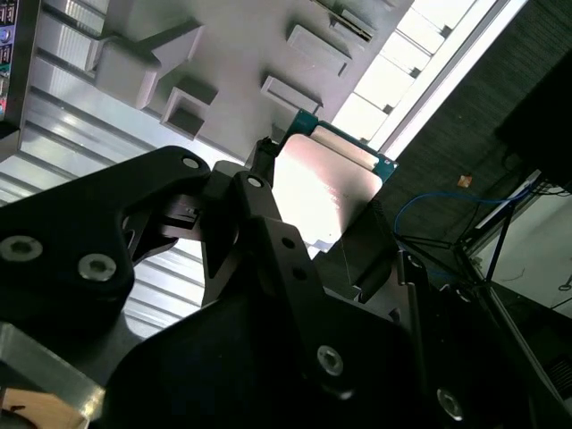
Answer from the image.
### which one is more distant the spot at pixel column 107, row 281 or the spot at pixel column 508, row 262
It's the spot at pixel column 508, row 262.

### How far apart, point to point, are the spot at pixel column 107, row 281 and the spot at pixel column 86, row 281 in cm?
About 0.4 centimeters.

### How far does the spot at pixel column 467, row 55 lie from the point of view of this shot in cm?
That's 31.1 centimeters.

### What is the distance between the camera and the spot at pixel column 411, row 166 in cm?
Roughly 127.5 centimeters from the viewpoint.

